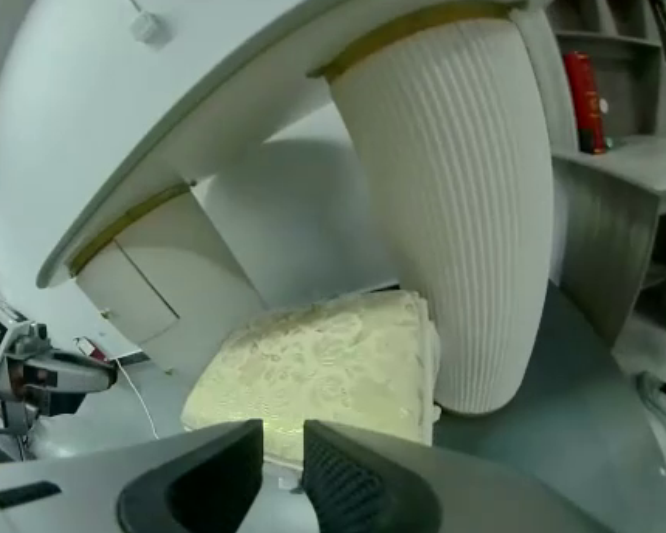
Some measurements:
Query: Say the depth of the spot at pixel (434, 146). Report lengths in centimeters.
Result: roughly 26 centimetres
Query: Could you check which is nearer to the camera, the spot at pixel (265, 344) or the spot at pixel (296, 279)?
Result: the spot at pixel (265, 344)
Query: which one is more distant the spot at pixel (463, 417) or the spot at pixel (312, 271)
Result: the spot at pixel (312, 271)
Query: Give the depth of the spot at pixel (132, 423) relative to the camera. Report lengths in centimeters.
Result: roughly 71 centimetres
